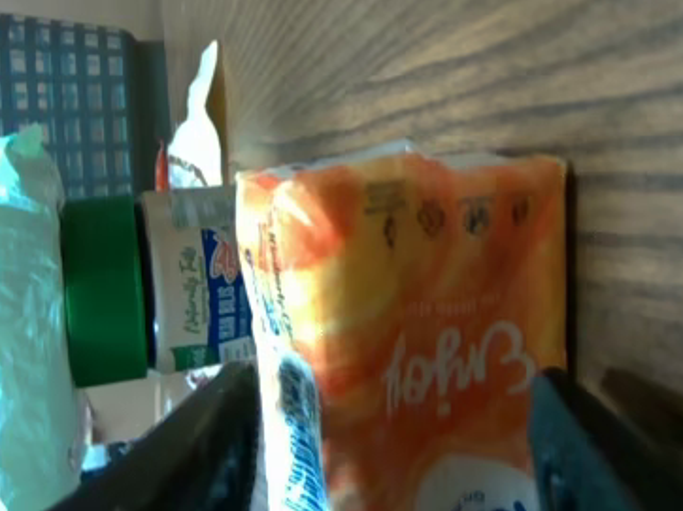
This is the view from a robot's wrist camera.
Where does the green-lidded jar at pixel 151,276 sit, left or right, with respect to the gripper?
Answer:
left
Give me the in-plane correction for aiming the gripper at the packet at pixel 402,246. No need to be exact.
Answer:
right 0cm, then up 3cm
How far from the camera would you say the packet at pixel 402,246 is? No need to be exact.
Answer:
8cm
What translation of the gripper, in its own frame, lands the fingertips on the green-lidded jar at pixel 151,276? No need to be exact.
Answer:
left 8cm, then down 4cm, then forward 9cm
